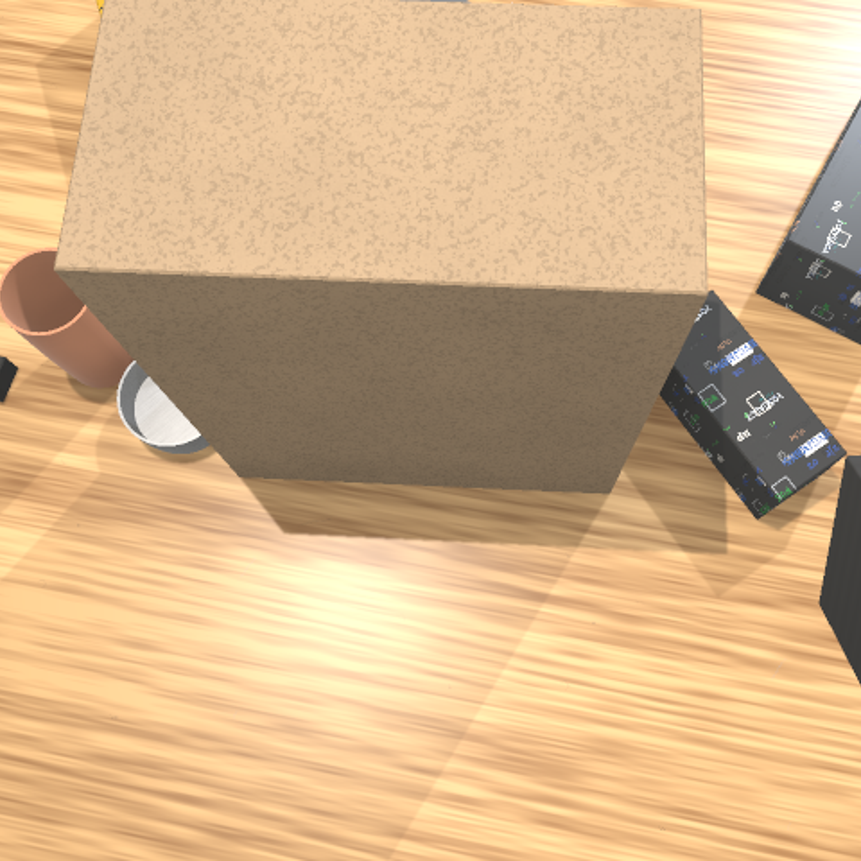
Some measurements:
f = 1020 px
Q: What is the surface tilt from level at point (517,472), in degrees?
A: 90
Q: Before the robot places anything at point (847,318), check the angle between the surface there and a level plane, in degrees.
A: 90
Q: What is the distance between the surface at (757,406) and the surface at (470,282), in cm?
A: 24
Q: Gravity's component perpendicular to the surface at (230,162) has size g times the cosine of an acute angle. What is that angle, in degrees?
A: 0
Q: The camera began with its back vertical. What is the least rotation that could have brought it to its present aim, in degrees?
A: 72
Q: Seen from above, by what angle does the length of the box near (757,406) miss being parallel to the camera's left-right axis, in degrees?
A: 57
